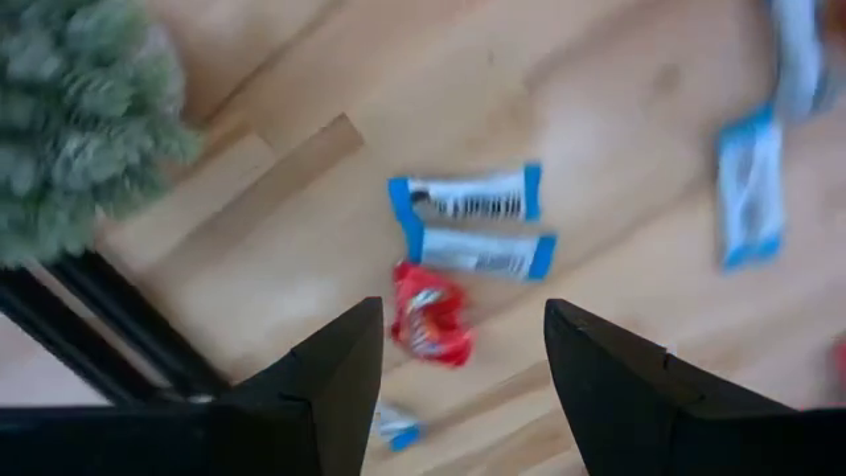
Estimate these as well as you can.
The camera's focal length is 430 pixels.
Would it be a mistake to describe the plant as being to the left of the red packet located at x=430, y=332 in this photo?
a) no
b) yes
a
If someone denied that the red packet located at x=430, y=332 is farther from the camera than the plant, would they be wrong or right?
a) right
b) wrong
b
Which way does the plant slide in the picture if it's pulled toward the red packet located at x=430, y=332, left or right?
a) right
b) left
a
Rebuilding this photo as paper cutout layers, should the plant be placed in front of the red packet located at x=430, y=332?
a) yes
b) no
a
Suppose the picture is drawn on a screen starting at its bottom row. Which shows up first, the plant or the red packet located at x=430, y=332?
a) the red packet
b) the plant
a
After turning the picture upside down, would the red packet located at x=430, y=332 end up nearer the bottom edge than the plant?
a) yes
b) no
b
